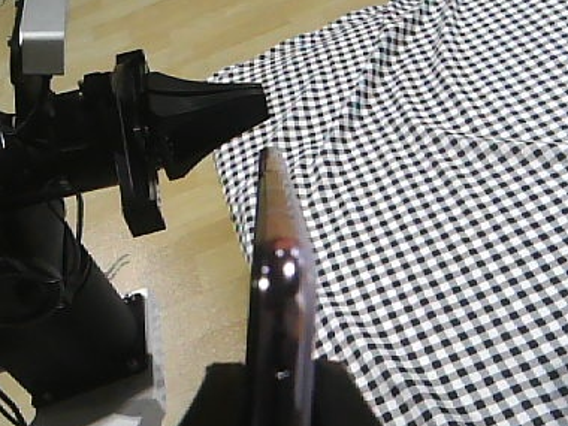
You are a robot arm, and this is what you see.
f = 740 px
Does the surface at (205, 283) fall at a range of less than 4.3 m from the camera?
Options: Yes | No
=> Yes
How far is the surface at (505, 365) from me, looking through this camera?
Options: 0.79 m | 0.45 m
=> 0.79 m
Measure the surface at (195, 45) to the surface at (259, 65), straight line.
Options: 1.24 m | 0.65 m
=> 1.24 m
